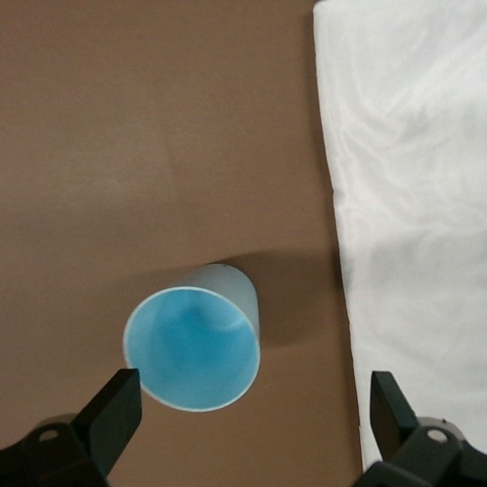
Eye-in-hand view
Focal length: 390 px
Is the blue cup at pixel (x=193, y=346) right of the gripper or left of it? left
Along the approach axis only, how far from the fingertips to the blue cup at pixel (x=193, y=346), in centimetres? 11.2
